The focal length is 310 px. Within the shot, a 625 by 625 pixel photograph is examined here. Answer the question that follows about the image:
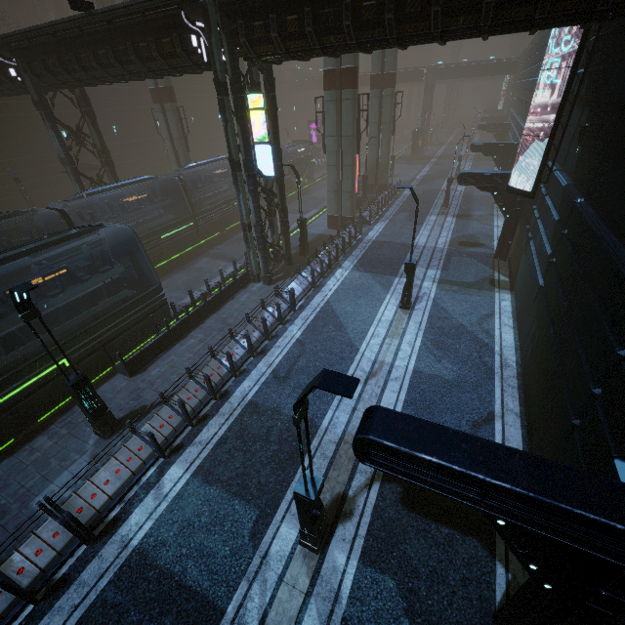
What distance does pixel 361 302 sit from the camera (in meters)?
16.1

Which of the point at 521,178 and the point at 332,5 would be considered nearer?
the point at 332,5

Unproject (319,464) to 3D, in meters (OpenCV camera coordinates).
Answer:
(0.21, 4.42, 9.09)

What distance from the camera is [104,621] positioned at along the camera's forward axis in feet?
21.5

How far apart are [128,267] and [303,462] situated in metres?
11.9

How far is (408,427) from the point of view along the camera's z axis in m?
4.33

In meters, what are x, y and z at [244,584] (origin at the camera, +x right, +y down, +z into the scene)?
(-1.50, 6.02, 6.92)

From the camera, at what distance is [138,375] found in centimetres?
1257

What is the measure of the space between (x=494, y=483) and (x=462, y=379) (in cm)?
846

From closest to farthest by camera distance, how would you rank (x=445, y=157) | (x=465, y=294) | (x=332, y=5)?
(x=332, y=5), (x=465, y=294), (x=445, y=157)

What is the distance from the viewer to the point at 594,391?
587cm

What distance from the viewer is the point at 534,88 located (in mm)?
23422

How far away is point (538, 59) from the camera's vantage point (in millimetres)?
24938

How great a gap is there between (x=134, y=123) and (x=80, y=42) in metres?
25.8

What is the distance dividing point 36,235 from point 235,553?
3337cm

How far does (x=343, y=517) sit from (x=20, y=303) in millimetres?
9504

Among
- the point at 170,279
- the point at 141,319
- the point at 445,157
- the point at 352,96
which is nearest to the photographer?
the point at 141,319

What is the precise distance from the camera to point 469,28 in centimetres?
933

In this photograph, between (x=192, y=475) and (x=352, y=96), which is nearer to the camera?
(x=192, y=475)

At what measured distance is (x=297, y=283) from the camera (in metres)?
16.9

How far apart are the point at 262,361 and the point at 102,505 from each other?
652 centimetres

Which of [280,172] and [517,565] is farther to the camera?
[280,172]

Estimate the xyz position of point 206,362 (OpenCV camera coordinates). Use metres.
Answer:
(-4.39, 2.09, 12.96)
